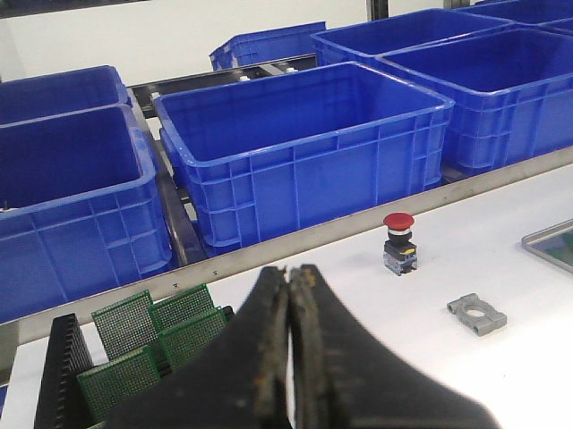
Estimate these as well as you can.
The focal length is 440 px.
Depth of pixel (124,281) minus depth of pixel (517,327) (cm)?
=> 11.8 centimetres
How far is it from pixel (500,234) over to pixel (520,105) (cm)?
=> 24.1 centimetres
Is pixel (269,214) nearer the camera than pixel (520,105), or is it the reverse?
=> pixel (269,214)
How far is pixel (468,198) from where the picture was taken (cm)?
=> 76.9 centimetres
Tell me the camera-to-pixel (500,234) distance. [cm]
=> 65.1 centimetres
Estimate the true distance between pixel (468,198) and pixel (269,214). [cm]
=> 36.4 centimetres
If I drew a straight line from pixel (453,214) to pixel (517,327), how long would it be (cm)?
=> 27.5 centimetres
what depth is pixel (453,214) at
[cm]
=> 72.9 centimetres
